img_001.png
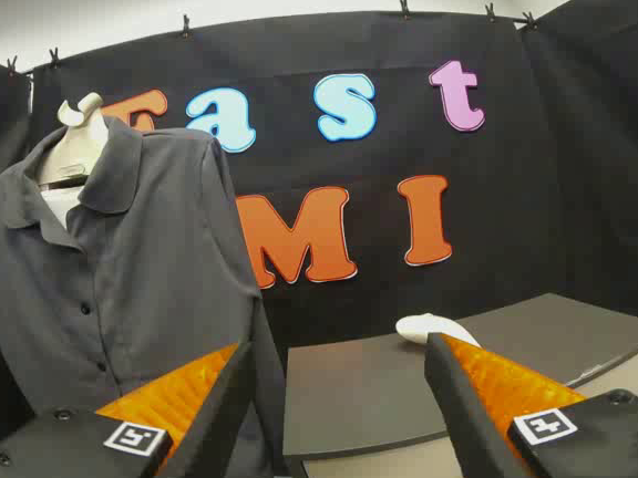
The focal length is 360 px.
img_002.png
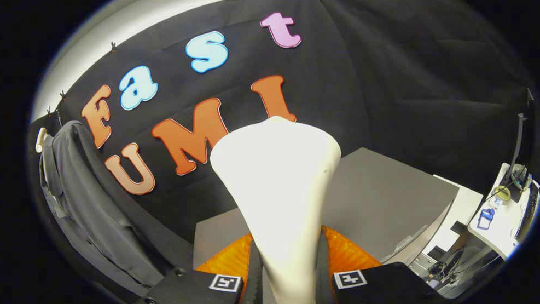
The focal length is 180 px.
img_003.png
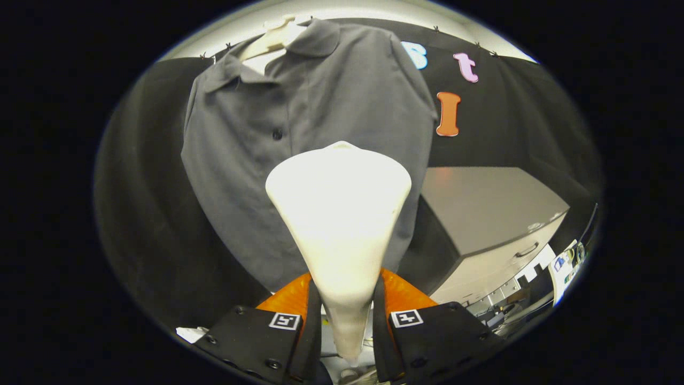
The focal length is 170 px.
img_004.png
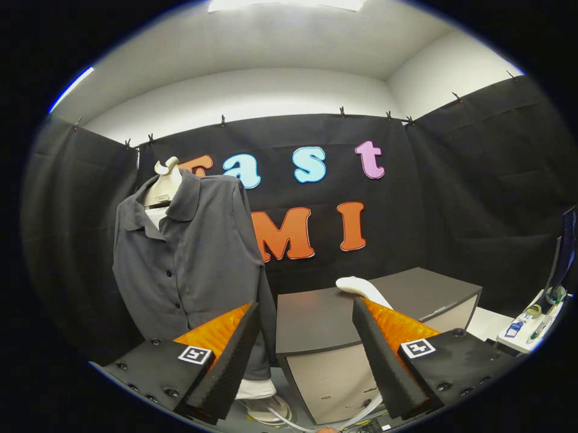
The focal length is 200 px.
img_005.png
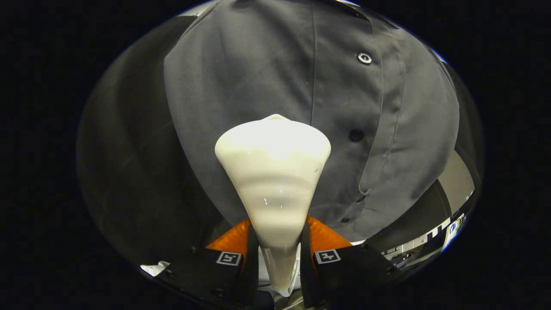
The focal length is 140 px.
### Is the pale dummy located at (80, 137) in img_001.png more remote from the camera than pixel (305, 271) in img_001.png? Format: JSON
{"result": false}

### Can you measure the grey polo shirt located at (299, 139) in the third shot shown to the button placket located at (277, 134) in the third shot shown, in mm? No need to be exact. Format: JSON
{"result_mm": 32}

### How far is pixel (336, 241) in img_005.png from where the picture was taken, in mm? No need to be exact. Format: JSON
{"result_mm": 83}

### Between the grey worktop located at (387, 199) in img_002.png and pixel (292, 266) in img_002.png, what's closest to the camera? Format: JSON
{"result": "pixel (292, 266) in img_002.png"}

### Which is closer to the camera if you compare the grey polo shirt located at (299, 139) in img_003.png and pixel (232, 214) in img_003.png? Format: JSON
{"result": "grey polo shirt located at (299, 139) in img_003.png"}

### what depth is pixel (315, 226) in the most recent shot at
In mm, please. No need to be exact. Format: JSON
{"result_mm": 112}

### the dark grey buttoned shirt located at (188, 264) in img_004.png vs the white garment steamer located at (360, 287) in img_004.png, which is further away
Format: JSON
{"result": "white garment steamer"}

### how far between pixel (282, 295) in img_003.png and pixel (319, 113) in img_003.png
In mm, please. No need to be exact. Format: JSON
{"result_mm": 220}

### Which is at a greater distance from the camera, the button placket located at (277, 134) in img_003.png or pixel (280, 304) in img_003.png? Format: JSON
{"result": "button placket located at (277, 134) in img_003.png"}

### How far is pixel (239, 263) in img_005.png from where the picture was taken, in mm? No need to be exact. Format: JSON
{"result_mm": 57}

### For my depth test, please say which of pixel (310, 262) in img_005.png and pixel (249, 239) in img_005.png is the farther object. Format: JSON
{"result": "pixel (249, 239) in img_005.png"}

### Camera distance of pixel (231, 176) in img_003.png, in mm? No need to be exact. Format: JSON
{"result_mm": 227}

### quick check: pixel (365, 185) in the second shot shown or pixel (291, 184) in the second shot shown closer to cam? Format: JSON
{"result": "pixel (291, 184) in the second shot shown"}

